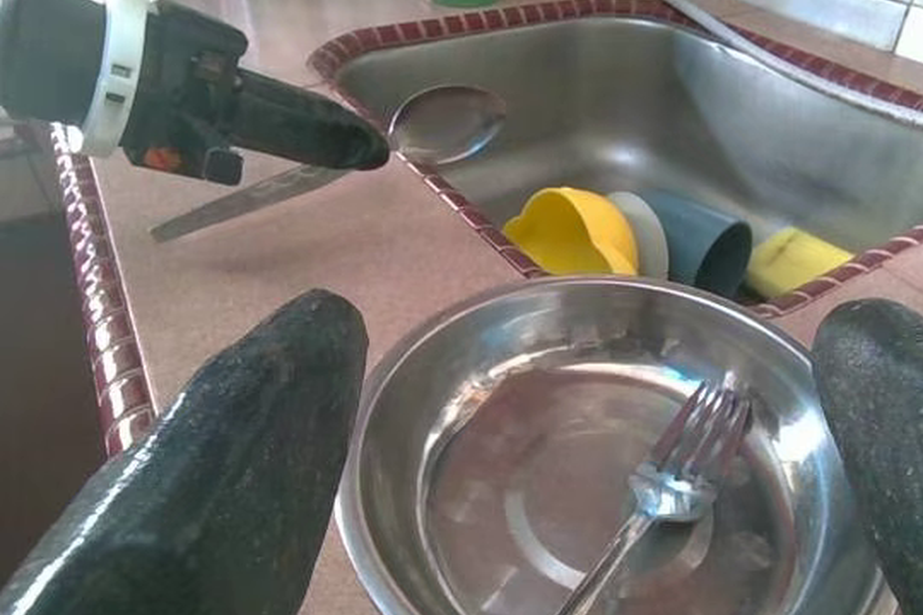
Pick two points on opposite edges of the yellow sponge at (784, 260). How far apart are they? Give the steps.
Actual size ≈ 6.5 cm
Endpoints: (747, 279), (824, 241)
Size in pixels = √((824 − 747)² + (279 − 241)²) = 86 px
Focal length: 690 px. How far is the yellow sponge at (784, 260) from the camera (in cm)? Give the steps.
Depth = focal length × actual size ÷ size in pixels = 690 × 6.5 ÷ 86 = 52.2 cm
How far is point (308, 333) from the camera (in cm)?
8.3
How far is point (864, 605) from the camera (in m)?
0.15
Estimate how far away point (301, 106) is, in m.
0.29
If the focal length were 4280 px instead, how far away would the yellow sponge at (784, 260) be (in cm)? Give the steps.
Depth = focal length × actual size ÷ size in pixels = 4280 × 6.5 ÷ 86 = 323.5 cm
